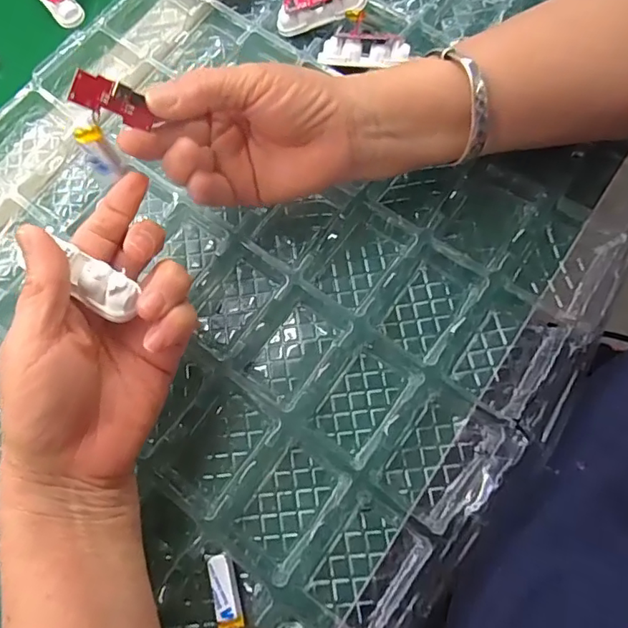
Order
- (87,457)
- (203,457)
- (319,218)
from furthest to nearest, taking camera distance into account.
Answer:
(319,218)
(203,457)
(87,457)

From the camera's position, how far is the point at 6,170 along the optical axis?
12.88 inches

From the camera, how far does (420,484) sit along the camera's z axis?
296 millimetres

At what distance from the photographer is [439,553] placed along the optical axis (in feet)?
0.888

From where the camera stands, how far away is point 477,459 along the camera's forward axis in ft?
0.971

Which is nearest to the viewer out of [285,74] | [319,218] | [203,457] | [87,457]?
[87,457]

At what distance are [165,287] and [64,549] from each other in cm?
11.6

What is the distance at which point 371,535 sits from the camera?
288mm

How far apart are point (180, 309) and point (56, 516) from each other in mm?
101

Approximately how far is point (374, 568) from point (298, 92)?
0.238 metres

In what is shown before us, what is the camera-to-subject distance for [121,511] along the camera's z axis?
0.242 metres

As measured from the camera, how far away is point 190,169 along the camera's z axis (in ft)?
0.792

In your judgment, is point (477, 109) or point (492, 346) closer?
point (477, 109)

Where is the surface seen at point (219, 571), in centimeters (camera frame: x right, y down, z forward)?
(-5.0, 12.8, 28.0)

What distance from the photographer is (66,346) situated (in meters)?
0.216

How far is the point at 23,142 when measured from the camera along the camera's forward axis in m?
0.330

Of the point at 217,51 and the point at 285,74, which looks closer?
the point at 285,74

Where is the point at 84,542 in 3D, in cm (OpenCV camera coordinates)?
(-9.8, 9.5, 22.6)

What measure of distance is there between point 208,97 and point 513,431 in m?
0.220

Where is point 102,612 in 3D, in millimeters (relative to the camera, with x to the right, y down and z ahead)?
(-88, 121, 224)

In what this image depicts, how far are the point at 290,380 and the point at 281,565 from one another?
9.2cm

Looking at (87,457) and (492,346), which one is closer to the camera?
(87,457)

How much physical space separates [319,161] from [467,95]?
84 mm
